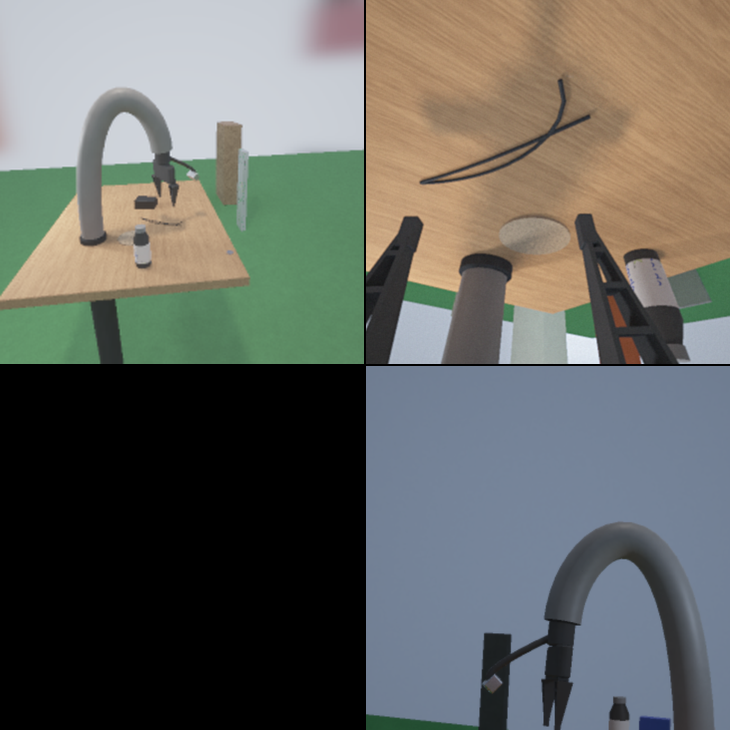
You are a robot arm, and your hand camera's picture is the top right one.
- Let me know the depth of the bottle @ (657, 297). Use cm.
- It's 28.1 cm away.
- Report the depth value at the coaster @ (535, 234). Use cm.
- Looks like 28.9 cm.
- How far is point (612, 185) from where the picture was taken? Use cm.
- 22.9 cm or so.
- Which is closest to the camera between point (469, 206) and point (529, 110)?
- Point (529, 110).
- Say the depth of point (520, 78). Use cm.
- Looks like 14.9 cm.
